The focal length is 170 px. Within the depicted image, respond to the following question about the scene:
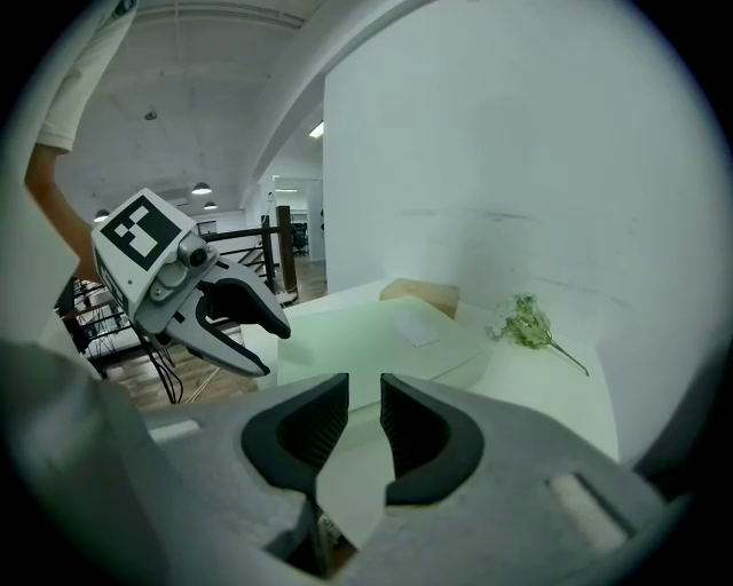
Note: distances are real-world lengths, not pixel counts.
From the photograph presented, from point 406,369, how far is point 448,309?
0.303 metres

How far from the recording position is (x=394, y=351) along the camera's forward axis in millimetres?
228

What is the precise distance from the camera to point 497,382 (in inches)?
9.92

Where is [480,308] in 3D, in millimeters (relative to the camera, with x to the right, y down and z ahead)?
(390, 66, 512)

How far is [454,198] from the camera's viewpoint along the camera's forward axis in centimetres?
50.7

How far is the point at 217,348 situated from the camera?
116 millimetres

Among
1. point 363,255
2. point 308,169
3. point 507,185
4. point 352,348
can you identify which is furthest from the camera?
point 308,169

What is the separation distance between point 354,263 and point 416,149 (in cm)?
65.8

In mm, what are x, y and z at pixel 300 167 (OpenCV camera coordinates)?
(-1780, -3387, 4057)

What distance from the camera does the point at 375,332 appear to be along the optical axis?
272mm

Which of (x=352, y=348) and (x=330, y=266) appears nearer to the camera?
(x=352, y=348)

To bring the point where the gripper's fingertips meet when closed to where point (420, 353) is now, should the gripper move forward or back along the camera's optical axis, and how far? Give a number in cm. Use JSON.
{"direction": "forward", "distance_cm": 11.7}

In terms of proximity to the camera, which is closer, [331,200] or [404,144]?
[404,144]

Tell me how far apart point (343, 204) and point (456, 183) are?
2.191 feet

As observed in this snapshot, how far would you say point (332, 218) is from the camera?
1.076m

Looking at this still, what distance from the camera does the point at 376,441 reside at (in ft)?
0.550

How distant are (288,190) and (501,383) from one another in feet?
18.881

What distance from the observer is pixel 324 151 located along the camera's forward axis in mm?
983

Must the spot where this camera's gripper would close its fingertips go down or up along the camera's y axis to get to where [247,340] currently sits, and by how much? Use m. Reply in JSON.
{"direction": "down", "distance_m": 0.072}

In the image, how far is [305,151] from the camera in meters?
3.824

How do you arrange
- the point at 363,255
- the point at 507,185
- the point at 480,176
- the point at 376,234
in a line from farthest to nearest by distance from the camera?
the point at 363,255 > the point at 376,234 > the point at 480,176 > the point at 507,185

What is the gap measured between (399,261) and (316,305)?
40.8cm

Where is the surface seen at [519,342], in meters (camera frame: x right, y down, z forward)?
(0.380, 0.133, 0.327)

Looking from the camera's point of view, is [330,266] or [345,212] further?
[330,266]

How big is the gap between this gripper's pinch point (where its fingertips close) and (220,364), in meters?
0.116

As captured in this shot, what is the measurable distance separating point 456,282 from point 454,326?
1.204 feet

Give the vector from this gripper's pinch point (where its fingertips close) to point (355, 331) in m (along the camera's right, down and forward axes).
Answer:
(-0.007, 0.016, 0.167)
